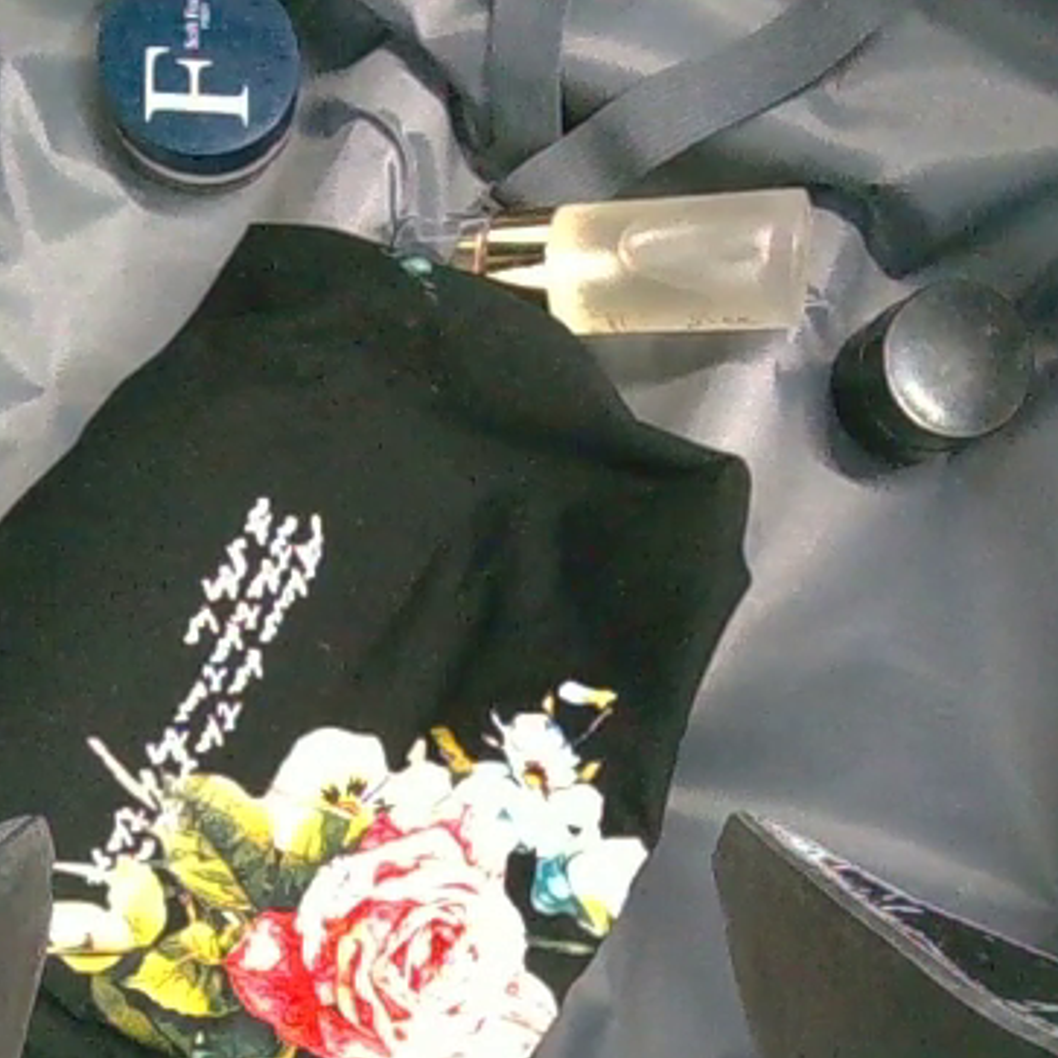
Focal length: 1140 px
If this image were rotated 180 degrees, on which side of the pale bottle at (x=677, y=263) would the black round cap at (x=934, y=365) be, left or right?
Answer:
left
Does the left side of the frame lie nearer to the round blue tin at (x=199, y=74) than the right side does?
Answer:
yes
For a person facing the camera, which one is on their left, the black round cap at (x=934, y=365) or the pale bottle at (x=677, y=263)?
Answer:
the black round cap
